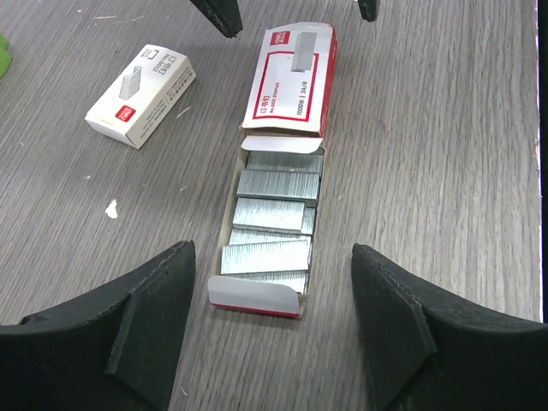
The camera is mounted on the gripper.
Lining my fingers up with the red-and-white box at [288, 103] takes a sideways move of 0.7cm right.
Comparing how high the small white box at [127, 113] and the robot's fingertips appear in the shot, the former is higher.
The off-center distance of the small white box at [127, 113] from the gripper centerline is 7.5cm left.
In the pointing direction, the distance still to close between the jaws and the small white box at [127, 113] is 7.4cm.
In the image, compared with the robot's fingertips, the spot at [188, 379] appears lower.
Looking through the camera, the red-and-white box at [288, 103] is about 17.3cm away.
